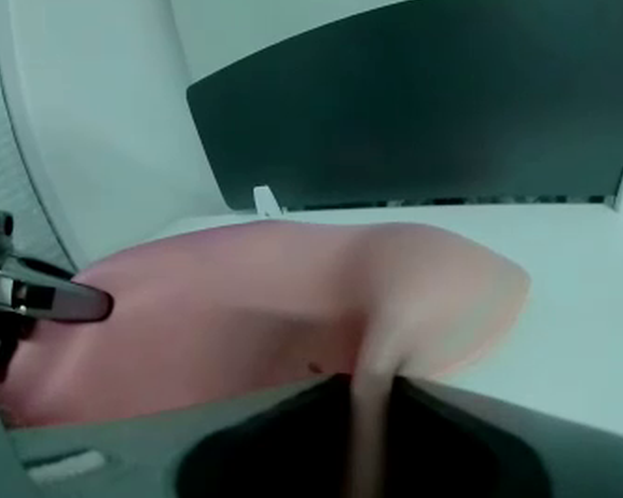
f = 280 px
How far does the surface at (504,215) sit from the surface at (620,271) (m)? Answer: 0.150 meters
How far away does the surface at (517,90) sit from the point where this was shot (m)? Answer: 0.219 meters
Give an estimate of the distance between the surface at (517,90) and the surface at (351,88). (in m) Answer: 0.193 meters
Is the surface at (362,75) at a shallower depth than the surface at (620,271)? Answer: no
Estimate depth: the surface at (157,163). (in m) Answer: 0.675 meters
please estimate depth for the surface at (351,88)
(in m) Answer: 0.313 meters
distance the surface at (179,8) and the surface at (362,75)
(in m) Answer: 0.620 meters
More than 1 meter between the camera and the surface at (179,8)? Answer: no
